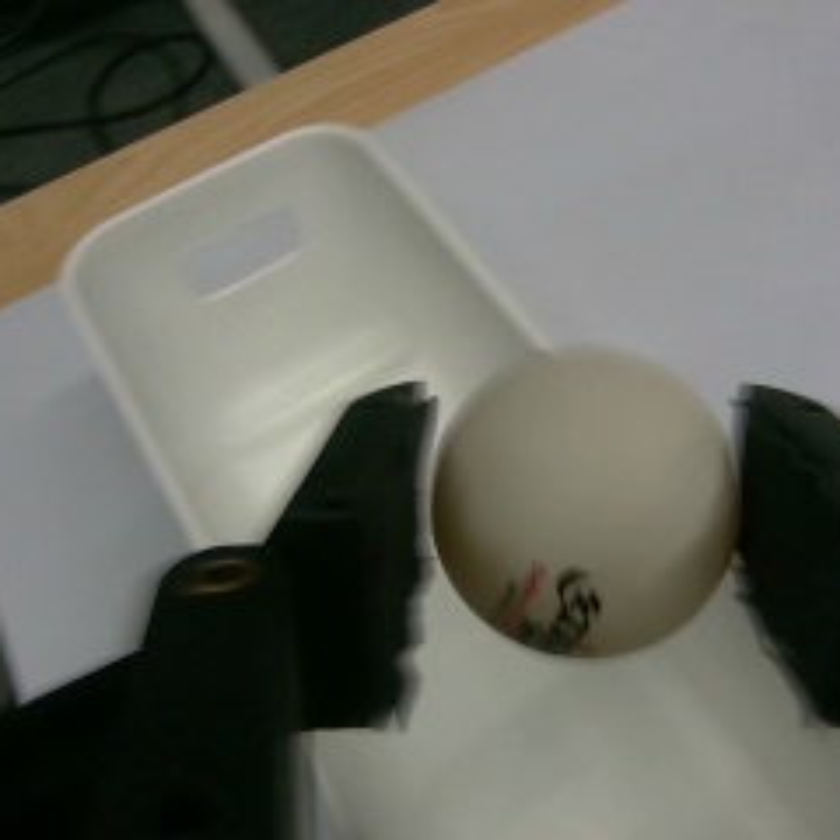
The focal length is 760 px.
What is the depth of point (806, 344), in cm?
29.3
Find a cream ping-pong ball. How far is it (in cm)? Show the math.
Location: (586, 481)
Edges: (584, 351), (584, 656)
Size in pixels = 656 - 351 = 305 px
Physical size: about 3.7 cm
Depth = focal length * physical size / size in pixels = 760 * 3.7 / 305 = 9.2 cm
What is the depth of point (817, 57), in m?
0.38
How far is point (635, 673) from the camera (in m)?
0.24
